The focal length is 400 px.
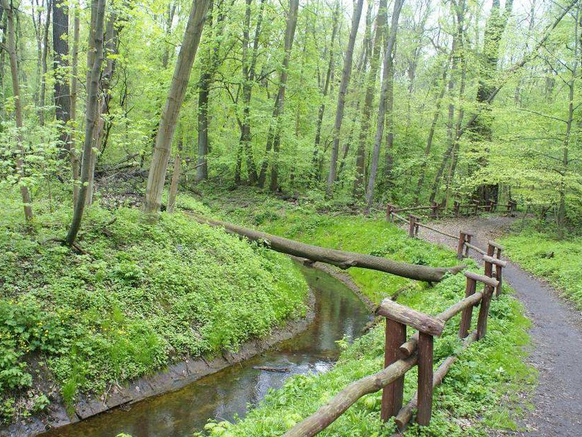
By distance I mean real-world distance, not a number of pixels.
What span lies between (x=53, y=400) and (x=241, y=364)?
394 centimetres

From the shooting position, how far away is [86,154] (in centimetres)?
809

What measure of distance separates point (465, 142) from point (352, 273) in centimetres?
1008

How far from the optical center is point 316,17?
24.8 meters

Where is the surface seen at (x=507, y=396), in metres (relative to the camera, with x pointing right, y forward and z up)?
(3.05, 5.74, -2.51)

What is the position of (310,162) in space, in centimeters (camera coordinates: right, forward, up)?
(119, 2585, 357)

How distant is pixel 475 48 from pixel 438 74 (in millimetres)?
3795

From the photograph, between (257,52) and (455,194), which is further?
(455,194)

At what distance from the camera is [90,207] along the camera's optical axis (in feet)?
34.5

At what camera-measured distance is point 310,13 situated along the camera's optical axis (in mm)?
23724

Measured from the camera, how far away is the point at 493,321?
28.3 feet

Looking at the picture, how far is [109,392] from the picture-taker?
6.93 m

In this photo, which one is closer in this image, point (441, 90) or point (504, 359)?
point (504, 359)

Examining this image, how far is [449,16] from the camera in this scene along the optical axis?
95.4 ft

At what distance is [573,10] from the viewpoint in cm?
1835

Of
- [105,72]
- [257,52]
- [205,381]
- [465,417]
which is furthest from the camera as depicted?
[257,52]

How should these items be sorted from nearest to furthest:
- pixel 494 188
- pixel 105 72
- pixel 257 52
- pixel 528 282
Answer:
1. pixel 105 72
2. pixel 528 282
3. pixel 257 52
4. pixel 494 188

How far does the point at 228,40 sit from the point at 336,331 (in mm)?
18426

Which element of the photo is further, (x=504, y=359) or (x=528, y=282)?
(x=528, y=282)

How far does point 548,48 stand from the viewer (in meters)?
18.2

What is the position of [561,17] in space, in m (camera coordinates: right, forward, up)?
(11.87, 18.33, 8.80)

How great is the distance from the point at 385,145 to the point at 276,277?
18022 millimetres

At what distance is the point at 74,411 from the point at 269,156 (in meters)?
19.0
